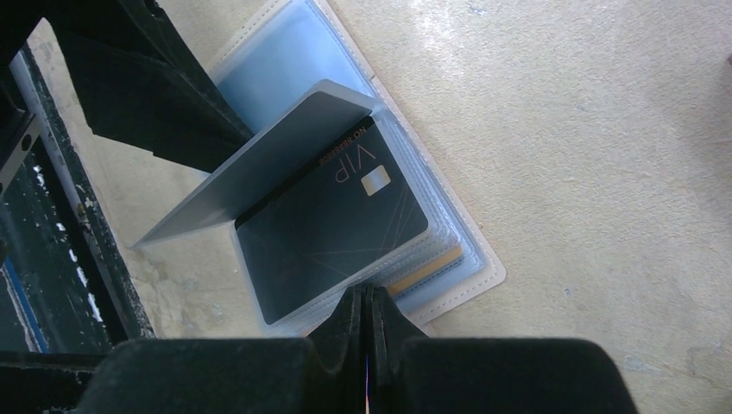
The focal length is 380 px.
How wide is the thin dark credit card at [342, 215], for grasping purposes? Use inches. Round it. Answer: 2 inches
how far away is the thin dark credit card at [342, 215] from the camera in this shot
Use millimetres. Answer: 149 millimetres
